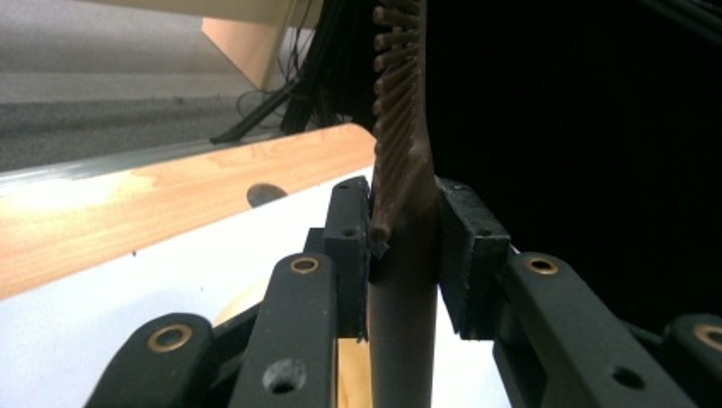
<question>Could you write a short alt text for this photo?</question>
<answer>A black robotic gripper holds a dark brown brush upright near a wooden desk.</answer>
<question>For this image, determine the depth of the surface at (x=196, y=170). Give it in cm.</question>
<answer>roughly 38.6 cm</answer>
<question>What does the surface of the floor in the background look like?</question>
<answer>Speckled grey, like carpet</answer>
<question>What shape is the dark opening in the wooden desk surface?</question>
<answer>Round</answer>
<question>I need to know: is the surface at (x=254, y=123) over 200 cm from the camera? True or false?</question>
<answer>false</answer>
